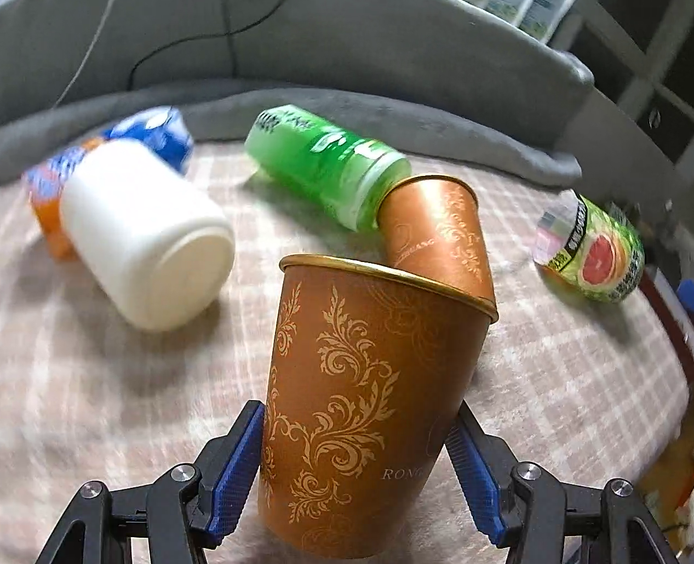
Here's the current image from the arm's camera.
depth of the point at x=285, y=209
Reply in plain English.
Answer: The camera's distance to the point at x=285, y=209 comes out to 24.6 centimetres.
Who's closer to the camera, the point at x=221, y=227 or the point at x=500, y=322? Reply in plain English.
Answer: Weighing the point at x=221, y=227 against the point at x=500, y=322 for camera distance, the nearer is the point at x=221, y=227.
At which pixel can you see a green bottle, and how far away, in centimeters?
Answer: x=319, y=163, 21.3 centimetres
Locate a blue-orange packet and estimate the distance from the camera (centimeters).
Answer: x=155, y=132, 18.1 centimetres
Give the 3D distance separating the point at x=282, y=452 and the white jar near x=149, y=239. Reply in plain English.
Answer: distance from the point at x=282, y=452 to the white jar near x=149, y=239 is roughly 9.6 centimetres
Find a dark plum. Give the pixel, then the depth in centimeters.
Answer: I can't answer that: there isn't a dark plum in the photo.
